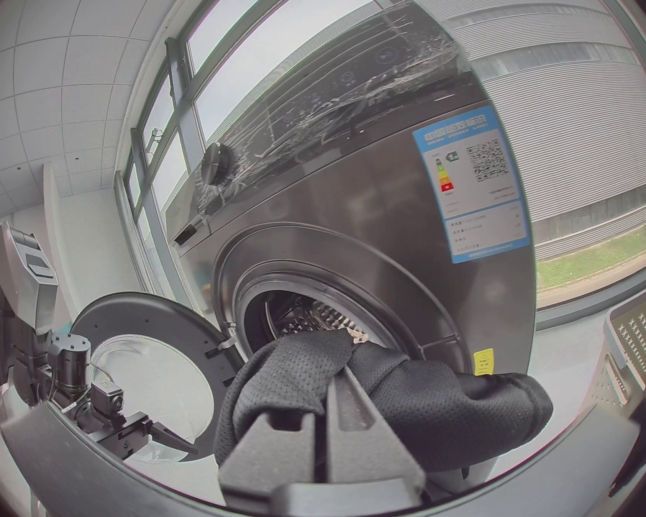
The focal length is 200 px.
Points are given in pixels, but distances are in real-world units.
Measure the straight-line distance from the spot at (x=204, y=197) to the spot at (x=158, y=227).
2661 mm
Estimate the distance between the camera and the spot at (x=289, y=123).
165 mm
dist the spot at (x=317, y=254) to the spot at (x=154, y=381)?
426 mm
